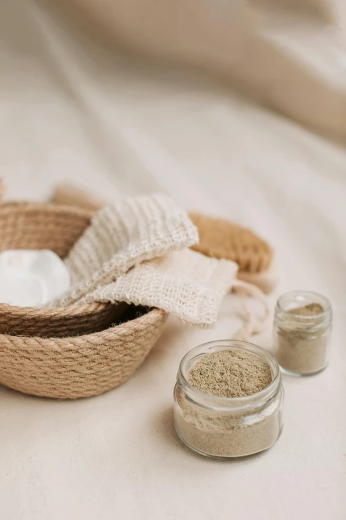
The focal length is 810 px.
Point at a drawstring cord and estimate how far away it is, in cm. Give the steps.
Location: (249, 313)
Edges: (248, 283), (254, 333)
Apparent size = √((254 − 248)² + (333 − 283)²) = 50 px
Real size ≈ 3.9 cm
Distance from the camera = focal length × real size / apparent size = 810 × 3.9 / 50 = 63.2 cm
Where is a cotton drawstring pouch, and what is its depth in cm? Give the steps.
Location: (154, 264)
Edges: (80, 238), (267, 306)
Apparent size = √((267 − 80)² + (306 − 238)²) = 199 px
Real size ≈ 13.9 cm
Distance from the camera = focal length × real size / apparent size = 810 × 13.9 / 199 = 56.6 cm
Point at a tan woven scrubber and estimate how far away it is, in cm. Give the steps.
Location: (231, 243)
Edges: (189, 216), (270, 262)
Apparent size = √((270 − 189)² + (262 − 216)²) = 93 px
Real size ≈ 7.6 cm
Distance from the camera = focal length × real size / apparent size = 810 × 7.6 / 93 = 66.2 cm
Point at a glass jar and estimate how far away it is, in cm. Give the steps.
Location: (227, 413)
Edges: (174, 393), (282, 426)
Apparent size = √((282 − 174)² + (426 − 393)²) = 113 px
Real size ≈ 6.7 cm
Distance from the camera = focal length × real size / apparent size = 810 × 6.7 / 113 = 48.0 cm
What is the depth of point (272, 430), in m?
0.496
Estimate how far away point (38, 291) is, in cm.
59.8
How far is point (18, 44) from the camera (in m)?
0.843
